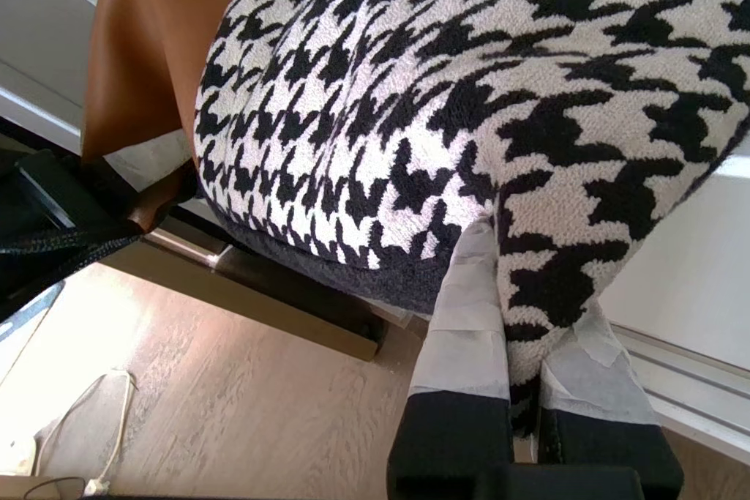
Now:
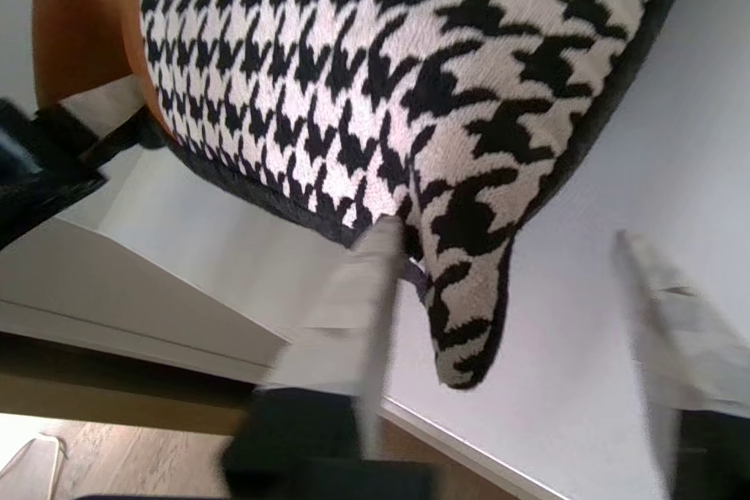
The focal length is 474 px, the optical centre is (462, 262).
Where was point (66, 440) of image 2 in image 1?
[136, 373]
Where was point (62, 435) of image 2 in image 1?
[132, 370]
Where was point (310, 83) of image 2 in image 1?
moved
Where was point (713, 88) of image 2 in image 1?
out of view
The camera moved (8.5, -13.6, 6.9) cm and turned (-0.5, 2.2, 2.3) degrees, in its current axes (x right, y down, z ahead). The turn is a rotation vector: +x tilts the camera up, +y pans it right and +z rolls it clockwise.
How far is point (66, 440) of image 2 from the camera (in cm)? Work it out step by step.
Match in image 1: (136, 373)
Lens distortion: small
Without the rotation = (136, 373) rotated by (0.5, -2.2, -2.3) degrees = (114, 385)
Parallax in y = 385 − 440 = -55 px
Pixels from centre = 385 − 262 = 123 px
Depth = (focal length × move down − pixels from centre × move ahead) / parallax = (474 × (-13.6) − 123 × 6.9) / (-55) = (-6446.4 − 848.7) / (-55) = -7295.1 / (-55) = 132.6 cm
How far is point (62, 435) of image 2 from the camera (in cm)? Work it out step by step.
Match in image 1: (132, 370)
Lens distortion: small
Without the rotation = (132, 370) rotated by (0.5, -2.2, -2.3) degrees = (110, 382)
Parallax in y = 382 − 435 = -53 px
Pixels from centre = 382 − 262 = 120 px
Depth = (focal length × move down − pixels from centre × move ahead) / parallax = (474 × (-13.6) − 120 × 6.9) / (-53) = (-6446.4 − 828) / (-53) = -7274.4 / (-53) = 137.3 cm
